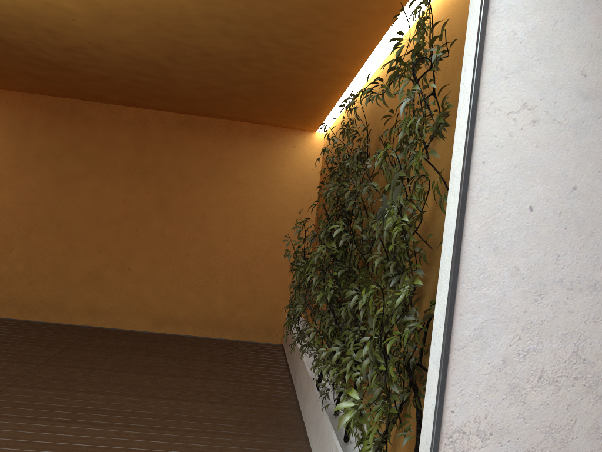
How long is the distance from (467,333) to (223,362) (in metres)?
4.69

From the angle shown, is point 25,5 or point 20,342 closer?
point 25,5

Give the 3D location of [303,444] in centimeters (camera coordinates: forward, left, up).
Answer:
(390, -2, -163)

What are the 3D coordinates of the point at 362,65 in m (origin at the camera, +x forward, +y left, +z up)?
(4.26, -0.50, 1.31)

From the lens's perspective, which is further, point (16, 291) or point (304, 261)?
point (16, 291)

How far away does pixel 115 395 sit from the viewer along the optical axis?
14.7 ft

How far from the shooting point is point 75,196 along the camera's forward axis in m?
7.00

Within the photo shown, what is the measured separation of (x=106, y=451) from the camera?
11.2ft

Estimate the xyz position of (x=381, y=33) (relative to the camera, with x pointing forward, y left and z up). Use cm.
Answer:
(356, -55, 132)

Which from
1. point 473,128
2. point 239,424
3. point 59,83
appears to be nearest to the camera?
point 473,128

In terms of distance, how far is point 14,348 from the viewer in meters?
5.52

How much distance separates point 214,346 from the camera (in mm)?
6643

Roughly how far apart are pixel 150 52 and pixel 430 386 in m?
3.95

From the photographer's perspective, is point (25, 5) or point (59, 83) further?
point (59, 83)

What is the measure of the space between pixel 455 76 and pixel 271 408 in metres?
3.30

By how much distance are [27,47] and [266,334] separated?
4.48 metres

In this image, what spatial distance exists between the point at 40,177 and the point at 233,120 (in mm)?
2676

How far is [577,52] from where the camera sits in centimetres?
164

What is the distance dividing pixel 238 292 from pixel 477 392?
5787 millimetres

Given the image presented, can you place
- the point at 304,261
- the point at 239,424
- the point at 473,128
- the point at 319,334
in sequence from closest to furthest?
the point at 473,128 < the point at 319,334 < the point at 304,261 < the point at 239,424

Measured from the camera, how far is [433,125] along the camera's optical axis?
7.29 feet

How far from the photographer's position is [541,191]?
5.34 ft

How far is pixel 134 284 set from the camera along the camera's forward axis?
7.07 meters
